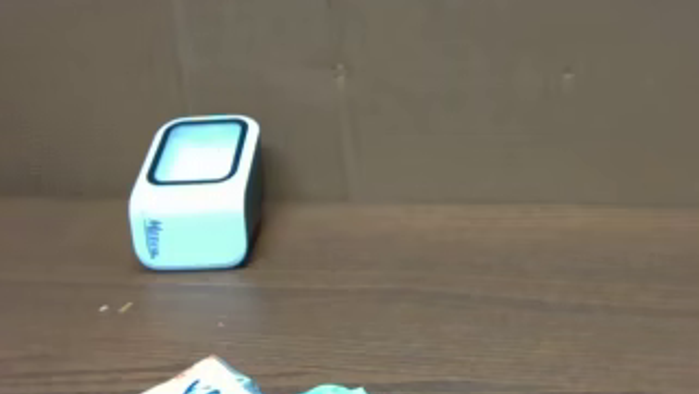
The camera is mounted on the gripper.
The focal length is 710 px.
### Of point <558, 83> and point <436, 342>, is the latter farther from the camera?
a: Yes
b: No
b

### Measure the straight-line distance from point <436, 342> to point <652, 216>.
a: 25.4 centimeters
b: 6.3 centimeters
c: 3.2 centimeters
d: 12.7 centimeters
a

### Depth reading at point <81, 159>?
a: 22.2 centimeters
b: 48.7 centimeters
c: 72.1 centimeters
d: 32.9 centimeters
c

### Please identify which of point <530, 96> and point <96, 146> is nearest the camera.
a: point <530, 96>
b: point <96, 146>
a

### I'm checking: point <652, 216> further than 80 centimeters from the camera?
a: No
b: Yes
a

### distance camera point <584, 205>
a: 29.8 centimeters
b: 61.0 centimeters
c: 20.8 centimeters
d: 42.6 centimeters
b

